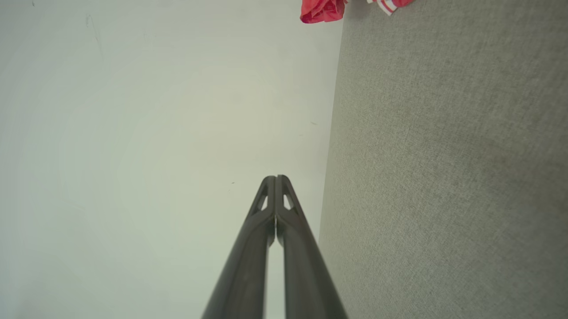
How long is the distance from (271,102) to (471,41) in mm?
470

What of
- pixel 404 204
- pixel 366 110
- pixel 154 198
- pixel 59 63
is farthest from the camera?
pixel 154 198

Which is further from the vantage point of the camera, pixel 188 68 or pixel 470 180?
pixel 188 68

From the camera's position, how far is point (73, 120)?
0.508m

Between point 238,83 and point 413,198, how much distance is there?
19.11 inches

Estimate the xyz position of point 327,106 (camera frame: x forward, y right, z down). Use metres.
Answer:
(0.569, 0.116, -0.183)

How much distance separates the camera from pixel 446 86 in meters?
0.143

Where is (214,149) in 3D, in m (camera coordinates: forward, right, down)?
(0.595, -0.188, -0.074)

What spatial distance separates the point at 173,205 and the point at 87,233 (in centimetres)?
30.0

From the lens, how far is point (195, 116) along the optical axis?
0.558 meters

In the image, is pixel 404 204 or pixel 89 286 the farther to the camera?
pixel 89 286

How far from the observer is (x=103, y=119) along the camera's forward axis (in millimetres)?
518

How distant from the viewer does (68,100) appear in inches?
19.22

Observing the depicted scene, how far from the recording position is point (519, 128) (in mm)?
103

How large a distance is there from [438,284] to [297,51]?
520mm

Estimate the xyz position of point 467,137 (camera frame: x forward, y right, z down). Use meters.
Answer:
(0.130, 0.113, -0.024)

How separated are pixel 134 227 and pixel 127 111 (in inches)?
13.94

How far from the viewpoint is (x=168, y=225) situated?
0.660m

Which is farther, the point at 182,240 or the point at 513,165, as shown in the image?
the point at 182,240

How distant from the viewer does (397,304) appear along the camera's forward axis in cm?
20.3

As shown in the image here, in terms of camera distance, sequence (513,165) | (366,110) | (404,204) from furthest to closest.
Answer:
(366,110)
(404,204)
(513,165)

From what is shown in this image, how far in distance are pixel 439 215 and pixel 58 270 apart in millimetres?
1062

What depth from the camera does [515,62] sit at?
0.102 metres
